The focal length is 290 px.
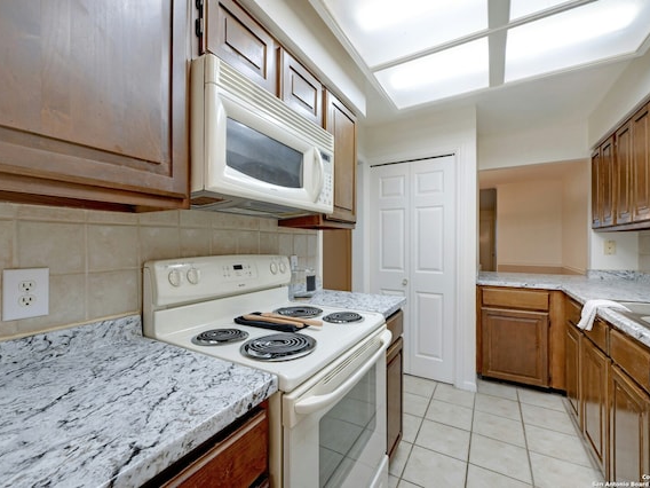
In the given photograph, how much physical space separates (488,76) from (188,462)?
2320mm

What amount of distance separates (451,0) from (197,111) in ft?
3.84

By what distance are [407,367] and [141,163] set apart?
270 cm

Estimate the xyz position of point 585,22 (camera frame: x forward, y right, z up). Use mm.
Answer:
(1343, 1185, 1008)

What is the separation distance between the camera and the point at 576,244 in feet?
11.1

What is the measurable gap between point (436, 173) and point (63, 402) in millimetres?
2679

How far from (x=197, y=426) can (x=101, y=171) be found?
571mm

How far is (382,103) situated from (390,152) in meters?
0.52

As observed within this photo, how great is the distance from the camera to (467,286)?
97.0 inches

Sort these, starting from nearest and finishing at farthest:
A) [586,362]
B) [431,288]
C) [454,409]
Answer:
1. [586,362]
2. [454,409]
3. [431,288]

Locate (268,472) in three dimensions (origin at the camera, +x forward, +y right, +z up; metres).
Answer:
(0.71, -0.14, -0.55)

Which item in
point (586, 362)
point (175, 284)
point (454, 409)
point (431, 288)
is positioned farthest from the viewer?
point (431, 288)

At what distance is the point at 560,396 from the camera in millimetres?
2321

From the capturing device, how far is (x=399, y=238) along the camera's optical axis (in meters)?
2.77

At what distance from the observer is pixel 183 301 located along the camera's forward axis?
1.05 metres

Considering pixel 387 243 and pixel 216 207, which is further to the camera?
pixel 387 243

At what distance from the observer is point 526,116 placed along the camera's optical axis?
2545mm

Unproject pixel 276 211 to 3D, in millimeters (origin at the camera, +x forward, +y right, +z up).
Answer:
(1326, -219, 147)

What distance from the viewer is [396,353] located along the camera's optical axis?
5.18ft

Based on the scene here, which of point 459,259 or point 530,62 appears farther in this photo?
point 459,259

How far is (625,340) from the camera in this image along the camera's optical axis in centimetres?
122

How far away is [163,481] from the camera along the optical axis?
0.48 metres

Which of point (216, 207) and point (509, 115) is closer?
point (216, 207)
